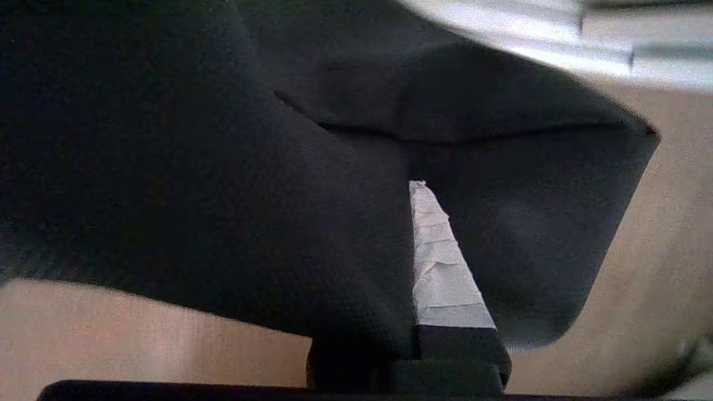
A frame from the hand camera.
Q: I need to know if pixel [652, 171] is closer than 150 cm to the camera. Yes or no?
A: yes
